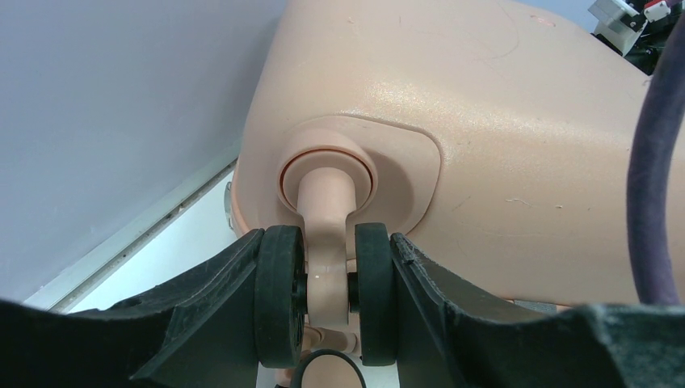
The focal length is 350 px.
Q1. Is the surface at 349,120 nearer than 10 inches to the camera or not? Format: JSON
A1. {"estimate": true}

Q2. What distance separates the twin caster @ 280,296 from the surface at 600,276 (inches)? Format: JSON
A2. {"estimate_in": 6.8}

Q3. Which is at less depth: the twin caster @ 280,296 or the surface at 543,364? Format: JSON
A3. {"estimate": "surface at 543,364"}

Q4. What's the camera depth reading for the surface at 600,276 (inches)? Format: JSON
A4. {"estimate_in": 7.2}

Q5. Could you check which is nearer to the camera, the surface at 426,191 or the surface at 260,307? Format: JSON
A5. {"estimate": "surface at 260,307"}

